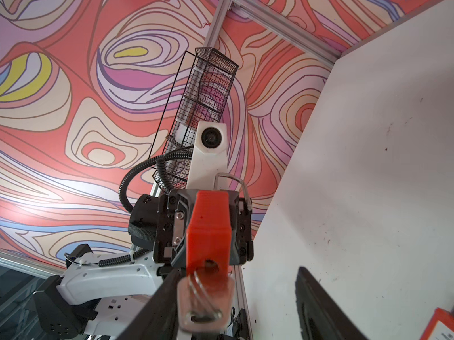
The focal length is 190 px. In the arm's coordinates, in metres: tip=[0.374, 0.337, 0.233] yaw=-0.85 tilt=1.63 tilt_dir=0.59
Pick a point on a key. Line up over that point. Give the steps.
Key: at (206, 306)
Spot straight below the gripper: right of the picture
Gap right in the picture ≈ 0.001 m
Gap up in the picture ≈ -0.018 m
Picture right, in the arm's axes = (cos(yaw), sin(yaw)) = (cos(-0.85), sin(-0.85)) = (0.660, -0.751)
Picture up, in the arm's axes = (-sin(yaw), cos(yaw)) = (0.751, 0.660)
Move = gap right · picture right + gap up · picture up = 0.001 · (0.660, -0.751) + (-0.018) · (0.751, 0.660) = (-0.013, -0.013) m
New position = tip + move = (0.374, 0.337) + (-0.013, -0.013) = (0.361, 0.324) m
Distance to move = √((-0.013)² + (-0.013)²) = 0.018 m
Lined up before moving (within 0.02 m)? 0.018 < 0.02, so yes
